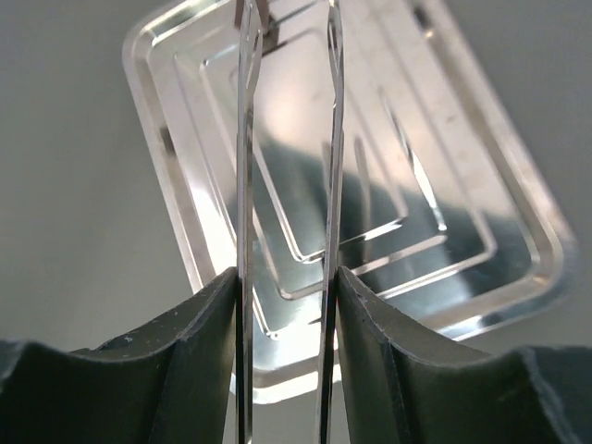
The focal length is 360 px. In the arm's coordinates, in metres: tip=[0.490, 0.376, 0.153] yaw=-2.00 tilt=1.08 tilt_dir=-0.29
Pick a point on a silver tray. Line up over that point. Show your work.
Silver tray: at (455, 231)
Going straight down, the gripper lands at: (330, 283)
Offset right in the image ≈ 0.088 m
Offset up in the image ≈ 0.035 m
Image right, in the arm's axes = (cos(yaw), sin(yaw)) = (cos(-2.00), sin(-2.00)) = (-0.416, -0.909)
Image up, in the arm's axes = (-sin(yaw), cos(yaw)) = (0.909, -0.416)
Move = offset right · image right + offset up · image up = 0.088 · (-0.416, -0.909) + 0.035 · (0.909, -0.416) = (-0.005, -0.095) m
Target = tip + move = (0.490, 0.376) + (-0.005, -0.095) = (0.485, 0.281) m
Length of the move = √((-0.005)² + (-0.095)²) = 0.095 m
Lined up to begin with (within 0.02 m)? 0.095 ≥ 0.02, so no
